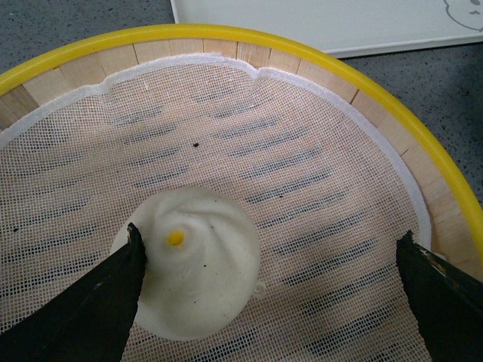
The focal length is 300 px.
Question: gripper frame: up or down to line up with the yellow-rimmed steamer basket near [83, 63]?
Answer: up

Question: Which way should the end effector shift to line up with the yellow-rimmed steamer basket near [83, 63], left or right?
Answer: left

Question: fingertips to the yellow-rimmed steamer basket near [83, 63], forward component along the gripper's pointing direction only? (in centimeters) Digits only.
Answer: 7.2

